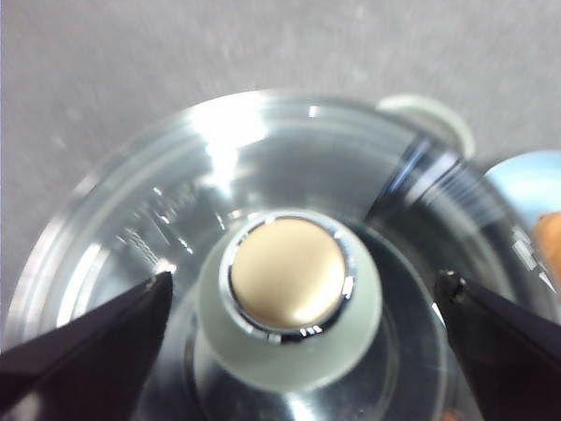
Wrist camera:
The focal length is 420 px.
**Question:** Check whether the end effector's approach axis comes within 0.8 inches of the knob located at (x=290, y=299).
**Answer:** yes

**Question:** Depth of the knob located at (x=290, y=299) from the viewer in inches?
**Answer:** 5.4

